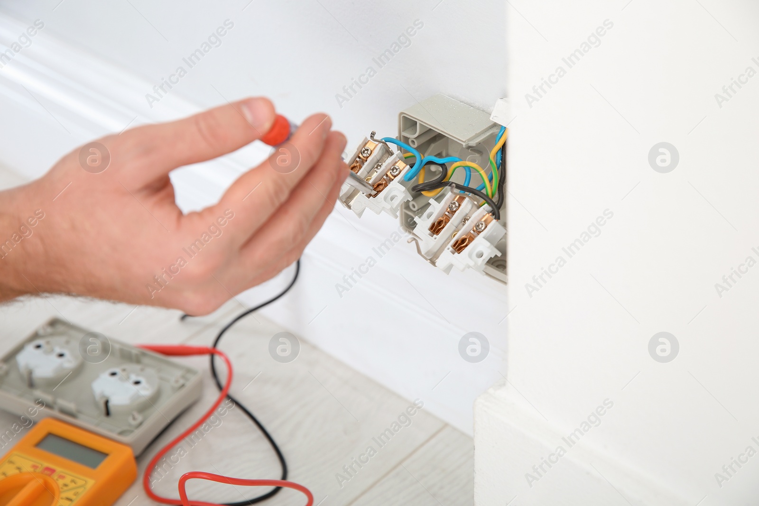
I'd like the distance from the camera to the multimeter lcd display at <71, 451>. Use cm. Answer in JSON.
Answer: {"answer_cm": 67.9}
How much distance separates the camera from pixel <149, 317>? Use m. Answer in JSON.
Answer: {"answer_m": 0.836}
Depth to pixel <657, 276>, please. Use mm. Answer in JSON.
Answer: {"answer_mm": 451}
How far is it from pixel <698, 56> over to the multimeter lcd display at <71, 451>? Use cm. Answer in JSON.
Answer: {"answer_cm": 47.7}
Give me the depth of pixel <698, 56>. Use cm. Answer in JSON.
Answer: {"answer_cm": 40.2}
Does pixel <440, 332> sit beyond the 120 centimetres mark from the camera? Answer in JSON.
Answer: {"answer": false}
